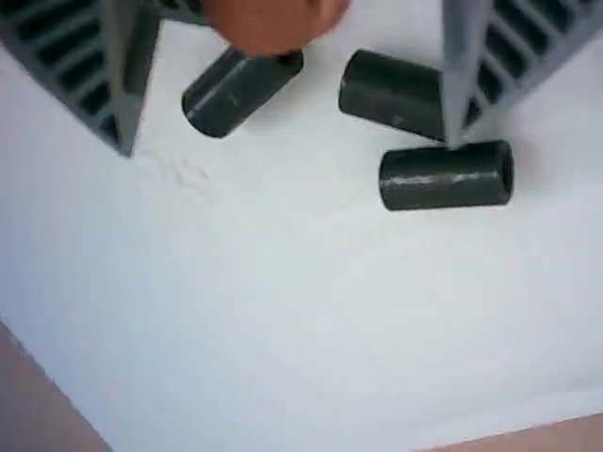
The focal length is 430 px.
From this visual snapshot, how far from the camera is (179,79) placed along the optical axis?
0.27 metres

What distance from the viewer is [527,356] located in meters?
0.26

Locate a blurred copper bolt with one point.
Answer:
[274,19]
